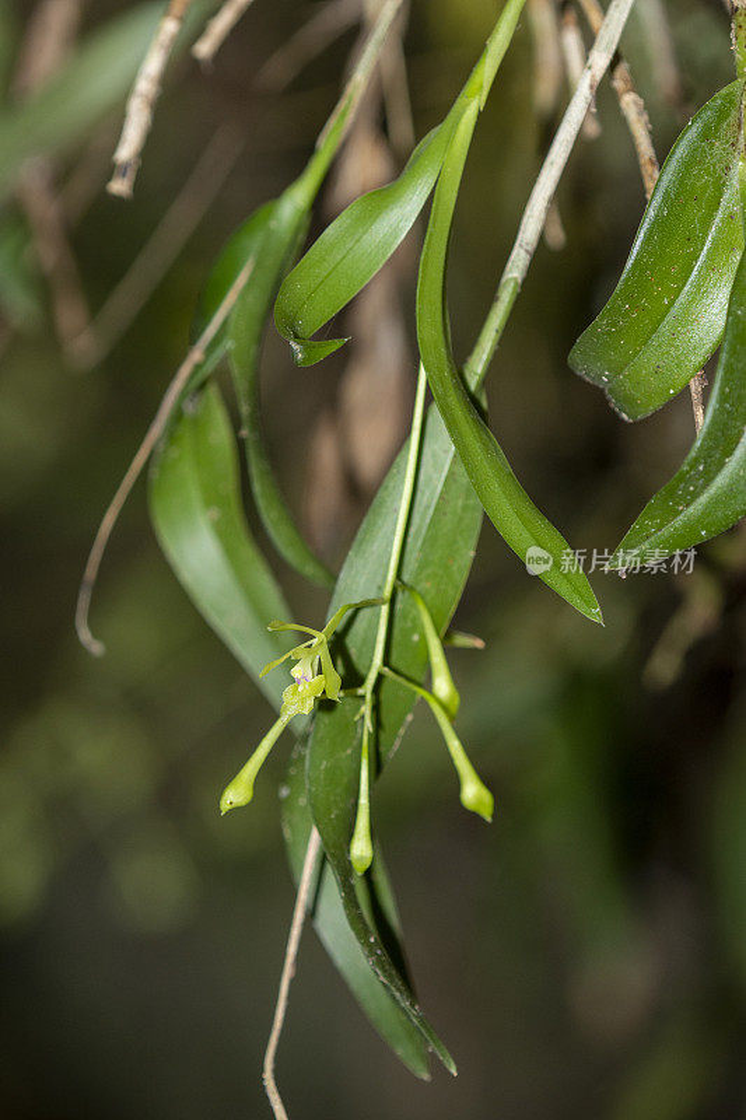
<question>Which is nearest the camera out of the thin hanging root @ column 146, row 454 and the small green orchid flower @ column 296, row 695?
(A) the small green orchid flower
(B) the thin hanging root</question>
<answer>A</answer>
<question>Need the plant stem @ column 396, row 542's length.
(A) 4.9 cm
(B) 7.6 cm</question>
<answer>A</answer>
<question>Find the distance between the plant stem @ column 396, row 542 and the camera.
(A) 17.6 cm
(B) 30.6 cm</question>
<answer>A</answer>
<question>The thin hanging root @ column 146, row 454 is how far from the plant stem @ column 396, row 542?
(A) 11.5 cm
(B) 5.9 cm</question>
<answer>B</answer>
